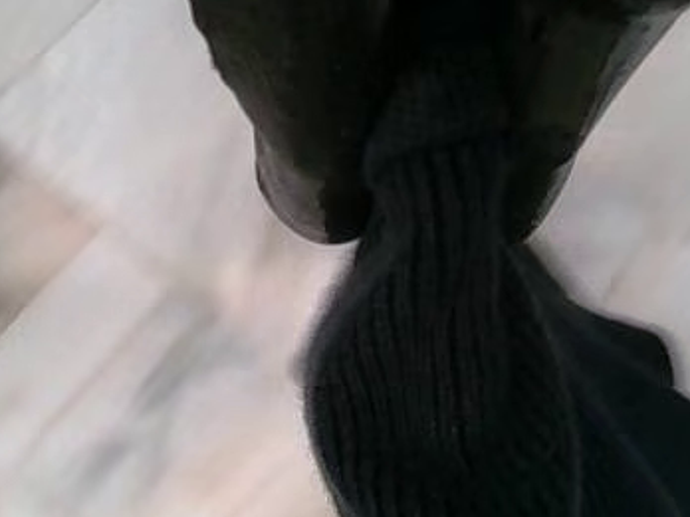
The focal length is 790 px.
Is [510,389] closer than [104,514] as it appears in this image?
Yes

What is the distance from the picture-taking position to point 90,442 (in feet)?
2.747

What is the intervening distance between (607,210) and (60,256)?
0.579 m

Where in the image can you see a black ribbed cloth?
(486, 476)

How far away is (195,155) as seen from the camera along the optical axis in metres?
0.860

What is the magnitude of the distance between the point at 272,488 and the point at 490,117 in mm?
757

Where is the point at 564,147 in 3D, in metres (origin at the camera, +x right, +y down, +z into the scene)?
(0.020, -0.010, 0.072)

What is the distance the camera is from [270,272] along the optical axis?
2.676 feet

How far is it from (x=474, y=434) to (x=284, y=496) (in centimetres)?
74.9

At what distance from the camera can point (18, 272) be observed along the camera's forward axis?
35.20 inches

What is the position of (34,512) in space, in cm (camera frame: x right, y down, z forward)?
(-33.2, 27.1, 84.0)

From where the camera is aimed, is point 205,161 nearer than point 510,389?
No

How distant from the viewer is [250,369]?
80.3 cm

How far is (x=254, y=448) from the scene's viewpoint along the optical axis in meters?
0.787

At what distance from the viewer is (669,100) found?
0.725 m

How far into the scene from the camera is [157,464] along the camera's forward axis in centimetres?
81.2
